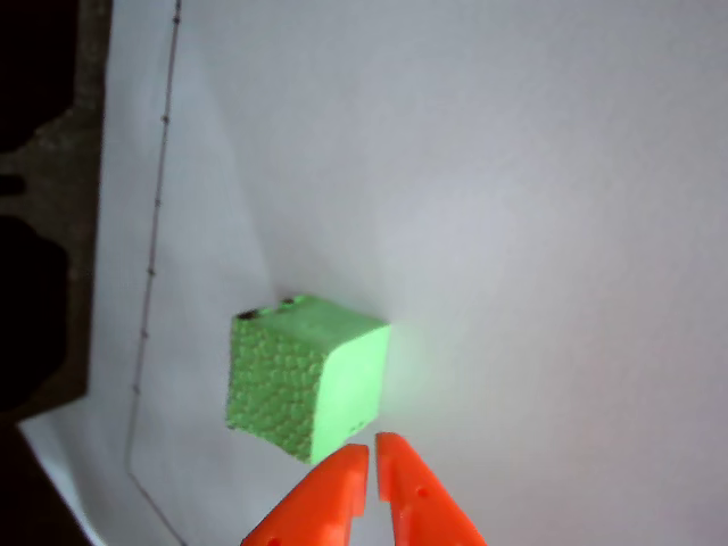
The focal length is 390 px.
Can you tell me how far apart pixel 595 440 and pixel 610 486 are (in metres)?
0.011

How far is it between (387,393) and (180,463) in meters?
0.137

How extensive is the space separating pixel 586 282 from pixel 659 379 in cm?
2.4

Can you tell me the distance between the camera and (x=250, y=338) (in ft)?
0.337

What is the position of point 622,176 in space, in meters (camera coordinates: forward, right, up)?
(0.077, 0.051, 0.020)

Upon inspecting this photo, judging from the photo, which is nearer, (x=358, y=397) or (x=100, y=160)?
(x=358, y=397)

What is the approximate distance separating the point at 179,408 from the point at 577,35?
201 mm

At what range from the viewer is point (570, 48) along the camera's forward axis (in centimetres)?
7.8

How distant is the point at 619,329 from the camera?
3.24 inches

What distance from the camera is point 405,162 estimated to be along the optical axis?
10.2cm

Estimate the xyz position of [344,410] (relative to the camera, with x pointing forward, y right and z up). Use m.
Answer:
(0.106, -0.005, -0.035)

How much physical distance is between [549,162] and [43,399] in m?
0.263

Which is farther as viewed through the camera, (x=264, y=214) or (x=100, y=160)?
(x=100, y=160)

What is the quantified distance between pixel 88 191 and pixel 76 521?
24.0 centimetres

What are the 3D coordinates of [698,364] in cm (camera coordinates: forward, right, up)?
(7.6, 6.5, -1.7)

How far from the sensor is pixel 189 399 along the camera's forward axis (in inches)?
7.10

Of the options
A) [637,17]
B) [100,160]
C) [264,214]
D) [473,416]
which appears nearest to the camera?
[637,17]

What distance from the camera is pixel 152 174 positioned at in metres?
0.162

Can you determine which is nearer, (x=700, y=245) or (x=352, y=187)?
(x=700, y=245)

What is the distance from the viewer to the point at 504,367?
9.8cm

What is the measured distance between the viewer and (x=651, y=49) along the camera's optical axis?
0.234 feet

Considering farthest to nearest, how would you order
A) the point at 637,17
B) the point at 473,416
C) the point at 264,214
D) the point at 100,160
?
1. the point at 100,160
2. the point at 264,214
3. the point at 473,416
4. the point at 637,17

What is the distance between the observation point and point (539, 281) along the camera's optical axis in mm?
89
